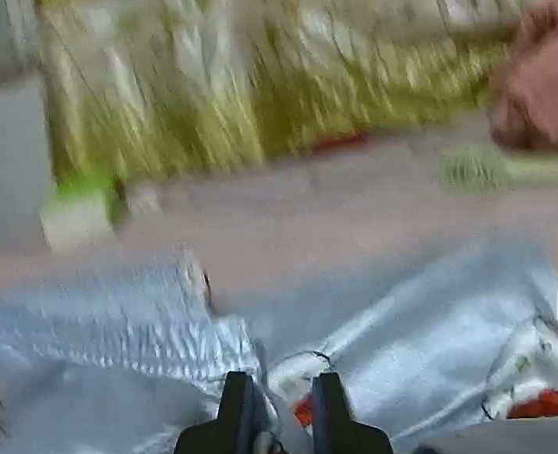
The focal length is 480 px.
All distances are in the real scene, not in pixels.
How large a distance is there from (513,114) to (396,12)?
24.6cm

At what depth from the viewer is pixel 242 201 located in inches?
24.33

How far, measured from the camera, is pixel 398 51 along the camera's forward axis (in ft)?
2.280

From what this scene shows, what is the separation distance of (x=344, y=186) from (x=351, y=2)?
1.010ft

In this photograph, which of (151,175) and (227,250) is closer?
(227,250)

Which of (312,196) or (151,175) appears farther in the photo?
(151,175)

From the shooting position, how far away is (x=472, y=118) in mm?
718

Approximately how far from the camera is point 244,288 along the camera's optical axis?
402 millimetres

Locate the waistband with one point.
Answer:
(95, 328)

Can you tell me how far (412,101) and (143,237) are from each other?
45.8 centimetres

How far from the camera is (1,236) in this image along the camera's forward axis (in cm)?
104.4

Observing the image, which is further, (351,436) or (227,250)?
(227,250)

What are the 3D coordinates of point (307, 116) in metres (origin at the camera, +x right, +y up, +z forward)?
(0.045, 0.175, 0.750)

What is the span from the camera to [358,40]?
702mm

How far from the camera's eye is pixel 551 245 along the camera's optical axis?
35.8cm

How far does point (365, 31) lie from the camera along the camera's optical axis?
692 mm

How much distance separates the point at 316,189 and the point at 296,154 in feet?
0.495

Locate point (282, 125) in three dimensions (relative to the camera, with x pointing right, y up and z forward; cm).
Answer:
(0.5, 15.5, 73.0)
